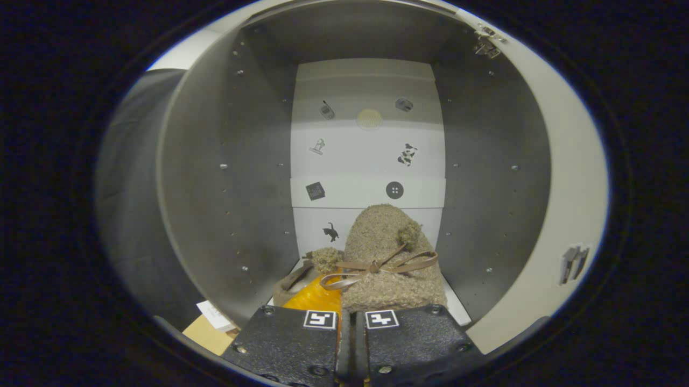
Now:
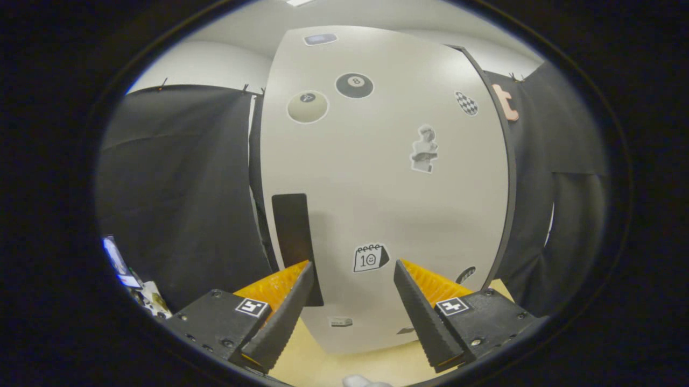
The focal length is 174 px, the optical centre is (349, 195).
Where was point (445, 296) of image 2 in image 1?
moved
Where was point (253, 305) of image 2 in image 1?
on the gripper
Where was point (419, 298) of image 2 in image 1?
on the gripper
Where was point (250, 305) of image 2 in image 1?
on the gripper
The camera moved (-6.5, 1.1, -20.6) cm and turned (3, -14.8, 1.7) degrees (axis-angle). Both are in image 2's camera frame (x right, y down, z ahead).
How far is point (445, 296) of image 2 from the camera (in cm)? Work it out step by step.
Match in image 1: it moved, so can't triangulate
Depth: about 8.0 cm
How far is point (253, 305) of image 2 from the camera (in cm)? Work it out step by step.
Match in image 1: it moves with the camera, so can't triangulate
Depth: about 6.4 cm
